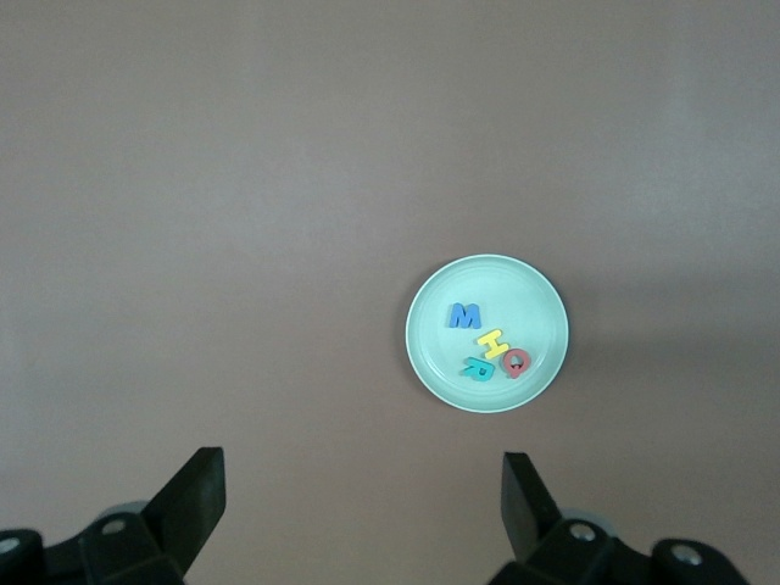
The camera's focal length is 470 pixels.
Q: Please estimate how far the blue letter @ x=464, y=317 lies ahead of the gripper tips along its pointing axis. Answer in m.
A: 0.438 m
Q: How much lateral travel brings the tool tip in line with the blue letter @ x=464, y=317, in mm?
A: right by 100 mm
